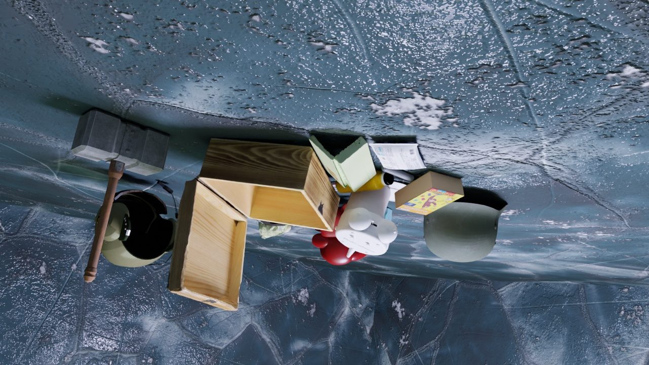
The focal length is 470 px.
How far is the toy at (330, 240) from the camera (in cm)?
134.9
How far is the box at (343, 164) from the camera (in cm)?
93.4
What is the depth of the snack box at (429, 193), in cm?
103.6
